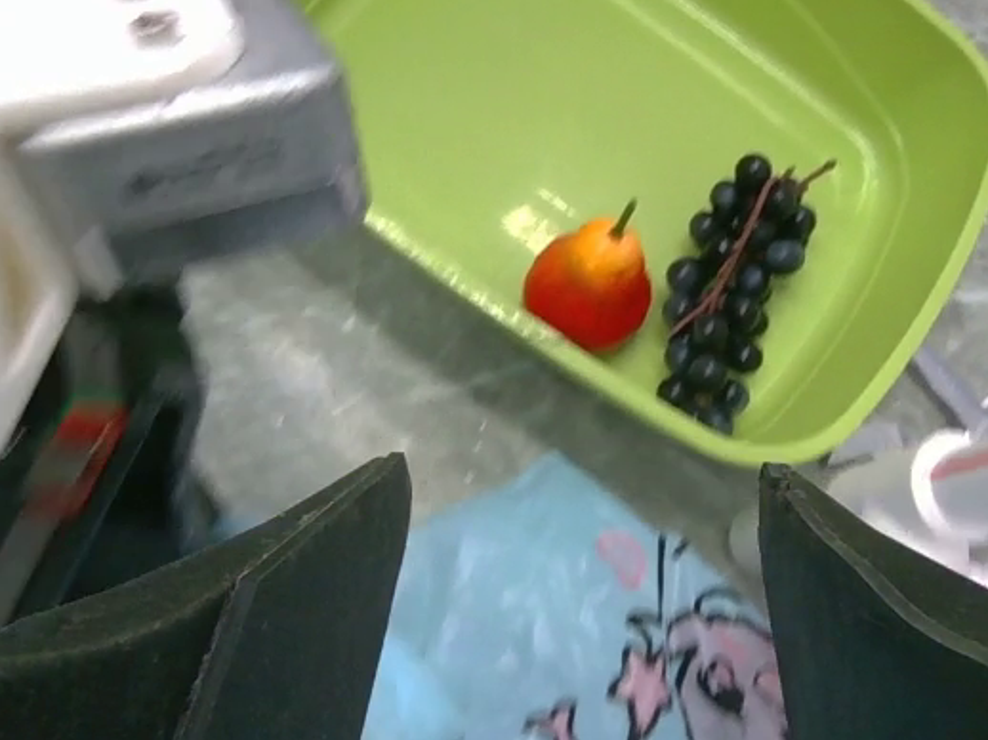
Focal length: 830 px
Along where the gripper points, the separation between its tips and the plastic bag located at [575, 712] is 1.7 centimeters.
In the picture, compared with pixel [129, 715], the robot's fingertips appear higher.
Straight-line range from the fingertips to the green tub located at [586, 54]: 37.9 centimeters.
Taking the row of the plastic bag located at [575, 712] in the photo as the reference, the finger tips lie above it.
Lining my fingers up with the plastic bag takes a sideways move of 0.7 centimeters left.
